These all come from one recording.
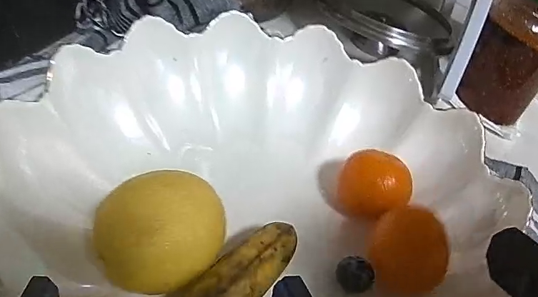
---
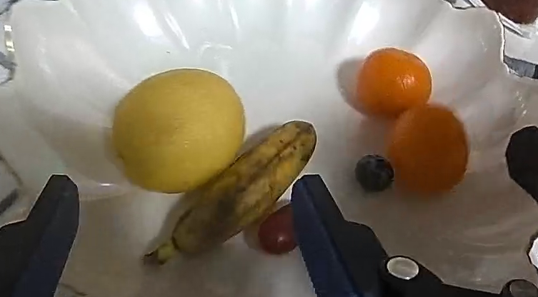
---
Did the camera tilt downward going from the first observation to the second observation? yes
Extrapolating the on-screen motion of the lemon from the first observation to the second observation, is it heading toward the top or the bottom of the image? the top
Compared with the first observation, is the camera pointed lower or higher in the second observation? lower
